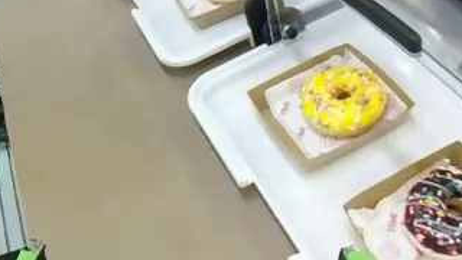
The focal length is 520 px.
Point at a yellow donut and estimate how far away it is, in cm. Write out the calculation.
Pixel: (344, 100)
Edges: (302, 101), (386, 101)
Size in the image = 386 − 302 = 84 px
Actual size ≈ 9.3 cm
Distance from the camera = focal length × actual size ÷ size in the image = 520 × 9.3 ÷ 84 = 57.6 cm
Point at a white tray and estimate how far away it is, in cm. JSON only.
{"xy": [305, 201], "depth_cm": 51.2}
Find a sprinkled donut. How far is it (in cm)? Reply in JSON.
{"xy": [452, 217], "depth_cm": 40.7}
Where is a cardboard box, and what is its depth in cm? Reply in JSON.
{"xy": [308, 162], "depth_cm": 53.1}
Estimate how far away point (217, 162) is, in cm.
58.8
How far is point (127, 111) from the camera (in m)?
0.692
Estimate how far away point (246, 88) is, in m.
0.652
